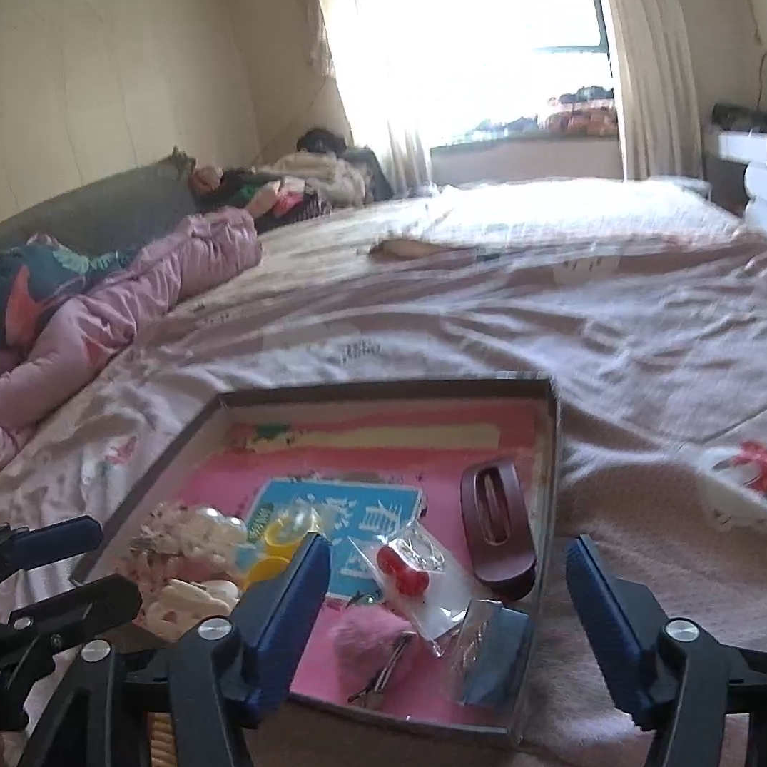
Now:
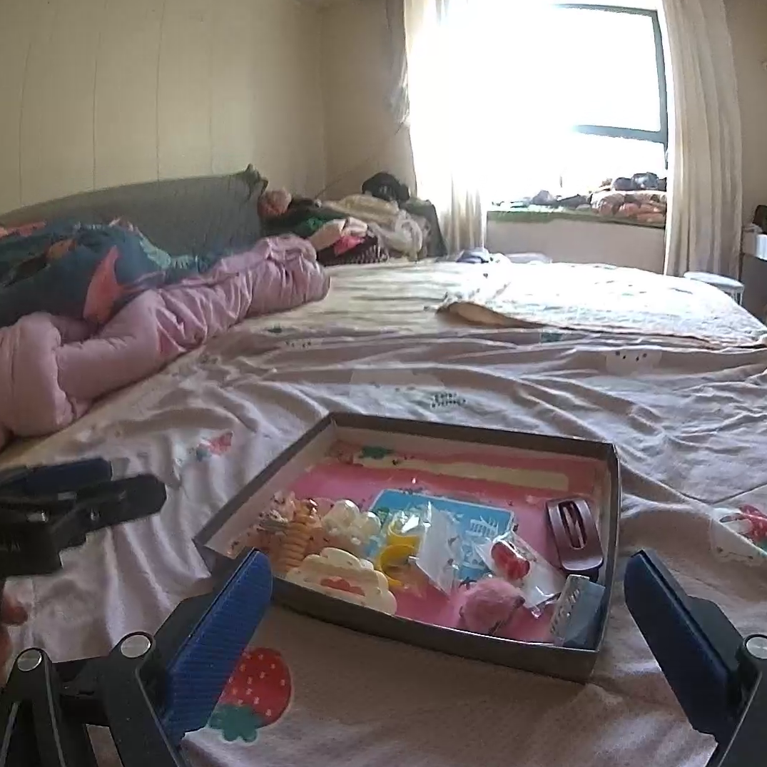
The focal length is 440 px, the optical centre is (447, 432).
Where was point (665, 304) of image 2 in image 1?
[624, 207]
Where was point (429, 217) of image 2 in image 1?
[370, 163]
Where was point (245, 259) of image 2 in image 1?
[168, 242]
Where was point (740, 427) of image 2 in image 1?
[726, 333]
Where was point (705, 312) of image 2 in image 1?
[671, 209]
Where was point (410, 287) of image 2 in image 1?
[347, 235]
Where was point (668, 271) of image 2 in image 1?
[627, 179]
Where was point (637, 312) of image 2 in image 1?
[592, 219]
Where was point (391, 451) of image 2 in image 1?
[287, 426]
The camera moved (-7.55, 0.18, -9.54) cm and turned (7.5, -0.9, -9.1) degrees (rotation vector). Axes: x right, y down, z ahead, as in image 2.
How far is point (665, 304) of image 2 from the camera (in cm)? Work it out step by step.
Match in image 1: (624, 207)
Lens distortion: too large to triangulate
Estimated depth: about 105.4 cm
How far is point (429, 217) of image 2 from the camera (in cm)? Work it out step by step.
Match in image 1: (370, 163)
Lens distortion: too large to triangulate
Estimated depth: about 256.1 cm
